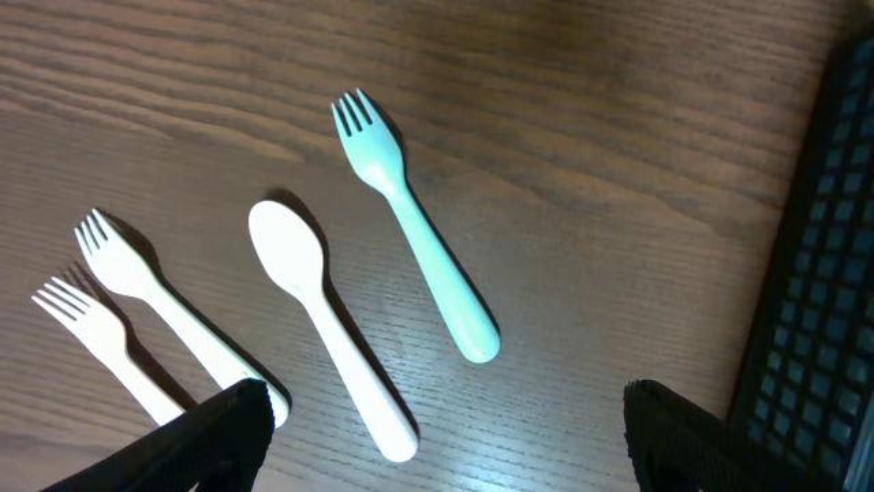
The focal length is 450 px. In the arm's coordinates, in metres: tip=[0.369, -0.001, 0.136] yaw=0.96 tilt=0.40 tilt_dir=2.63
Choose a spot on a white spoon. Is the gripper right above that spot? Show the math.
White spoon: pixel (283, 237)
Spot straight below the gripper: (450, 294)
Error right in the image ≈ -0.087 m
Error up in the image ≈ 0.029 m
Image right, in the arm's axes = (cos(yaw), sin(yaw)) = (cos(0.96), sin(0.96)) = (0.574, 0.819)
Image up, in the arm's axes = (-sin(yaw), cos(yaw)) = (-0.819, 0.574)
Move = error right · image right + error up · image up = -0.087 · (0.574, 0.819) + 0.029 · (-0.819, 0.574) = (-0.074, -0.055) m
Target = tip + move = (0.369, -0.001) + (-0.074, -0.055) = (0.295, -0.056) m
Length of the move = √((-0.074)² + (-0.055)²) = 0.092 m
Lined up (within 0.02 m)? 0.092 ≥ 0.02, so no
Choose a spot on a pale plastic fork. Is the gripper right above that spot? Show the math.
Pale plastic fork: pixel (372, 148)
Spot straight below the gripper: (450, 294)
Error right in the image ≈ -0.041 m
Error up in the image ≈ 0.075 m
Image right, in the arm's axes = (cos(yaw), sin(yaw)) = (cos(0.96), sin(0.96)) = (0.574, 0.819)
Image up, in the arm's axes = (-sin(yaw), cos(yaw)) = (-0.819, 0.574)
Move = error right · image right + error up · image up = -0.041 · (0.574, 0.819) + 0.075 · (-0.819, 0.574) = (-0.085, 0.009) m
Target = tip + move = (0.369, -0.001) + (-0.085, 0.009) = (0.284, 0.008) m
Length of the move = √((-0.085)² + 0.009²) = 0.085 m
Lined up (within 0.02 m)? 0.085 ≥ 0.02, so no
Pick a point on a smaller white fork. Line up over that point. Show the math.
Smaller white fork: pixel (83, 315)
Spot straight below the gripper: (450, 294)
Error right in the image ≈ -0.208 m
Error up in the image ≈ -0.017 m
Image right, in the arm's axes = (cos(yaw), sin(yaw)) = (cos(0.96), sin(0.96)) = (0.574, 0.819)
Image up, in the arm's axes = (-sin(yaw), cos(yaw)) = (-0.819, 0.574)
Move = error right · image right + error up · image up = -0.208 · (0.574, 0.819) + (-0.017) · (-0.819, 0.574) = (-0.105, -0.180) m
Target = tip + move = (0.369, -0.001) + (-0.105, -0.180) = (0.264, -0.181) m
Length of the move = √((-0.105)² + (-0.180)²) = 0.208 m
Already lined up (within 0.02 m)? 0.208 ≥ 0.02, so no
